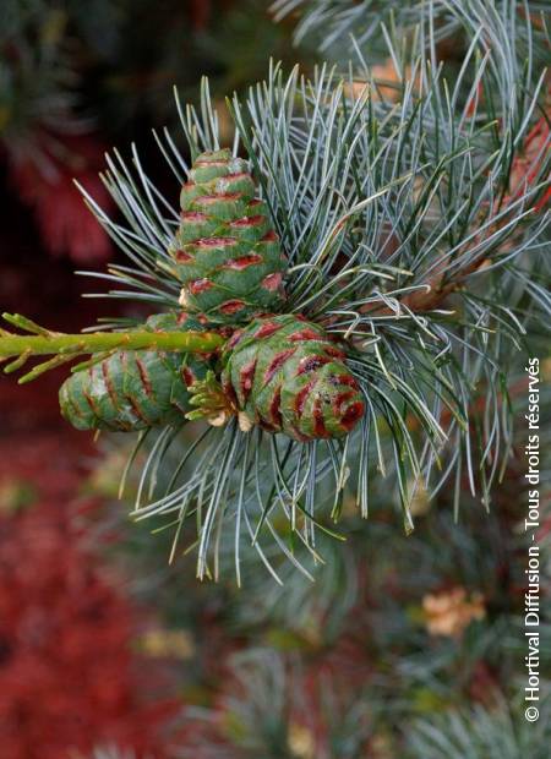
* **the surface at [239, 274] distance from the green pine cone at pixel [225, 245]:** 1 centimeter
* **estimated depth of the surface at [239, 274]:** 40 centimeters
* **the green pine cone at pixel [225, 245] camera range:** 40 centimeters
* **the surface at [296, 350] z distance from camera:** 38 centimeters
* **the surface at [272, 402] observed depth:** 39 centimeters
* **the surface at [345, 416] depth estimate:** 38 centimeters
